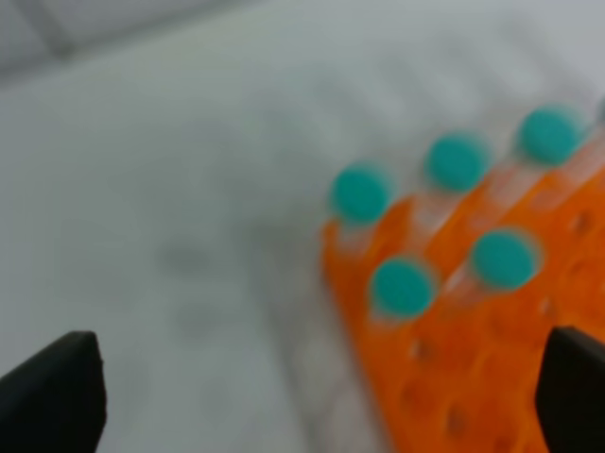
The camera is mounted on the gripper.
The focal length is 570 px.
Q1. How much should the hand move in the plane normal to the approach direction to point right at the teal-capped test tube at (362, 189)?
A1. Right by 1.8 cm / up by 0.5 cm.

Q2. What's the horizontal offset of the teal-green cap at (505, 257) from the tool tip in this view?
A) right by 6.1 cm B) left by 6.1 cm
A2. A)

Q3. how far do I still have to push forward to be even with the teal-capped test tube at (362, 189)
A) 6.4 cm B) 10.4 cm
A3. B)

